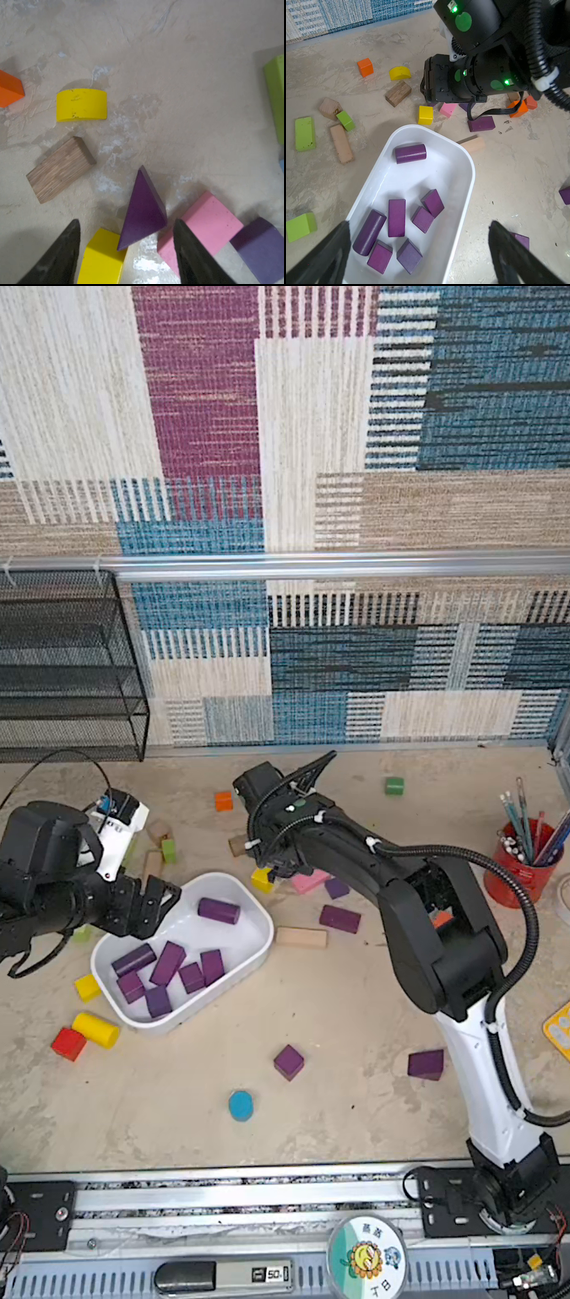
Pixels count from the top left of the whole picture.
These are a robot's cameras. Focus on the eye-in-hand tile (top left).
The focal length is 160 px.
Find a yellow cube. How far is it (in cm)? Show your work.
Position in the image: (101, 256)
Endpoints: (83, 254), (123, 263)
Apparent size = √((123 − 83)² + (263 − 254)²) = 41 px
True size ≈ 3.1 cm
Depth = focal length × true size / apparent size = 160 × 3.1 / 41 = 12.1 cm
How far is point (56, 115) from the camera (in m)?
0.166
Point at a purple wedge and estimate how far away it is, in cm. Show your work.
Position in the image: (142, 212)
Endpoints: (127, 207), (167, 218)
Apparent size = √((167 − 127)² + (218 − 207)²) = 41 px
True size ≈ 2.9 cm
Depth = focal length × true size / apparent size = 160 × 2.9 / 41 = 11.3 cm
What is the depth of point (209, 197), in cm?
12.1
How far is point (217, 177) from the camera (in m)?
0.134
